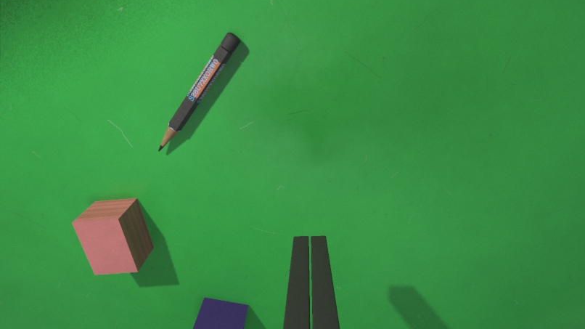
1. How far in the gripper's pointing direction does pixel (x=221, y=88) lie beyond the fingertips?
6.9 centimeters.
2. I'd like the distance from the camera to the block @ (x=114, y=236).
21.8 centimeters.
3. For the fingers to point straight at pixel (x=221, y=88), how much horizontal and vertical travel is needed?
Left: 5.1 centimeters, up: 5.9 centimeters.
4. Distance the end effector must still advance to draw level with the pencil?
6.2 centimeters.
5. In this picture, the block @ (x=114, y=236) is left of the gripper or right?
Left.
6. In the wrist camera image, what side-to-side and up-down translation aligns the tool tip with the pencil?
Left: 6.1 centimeters, up: 6.2 centimeters.
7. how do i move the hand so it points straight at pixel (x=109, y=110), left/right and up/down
Left: 12.1 centimeters, up: 4.6 centimeters.
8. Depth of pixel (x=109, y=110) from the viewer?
21.1 centimeters.
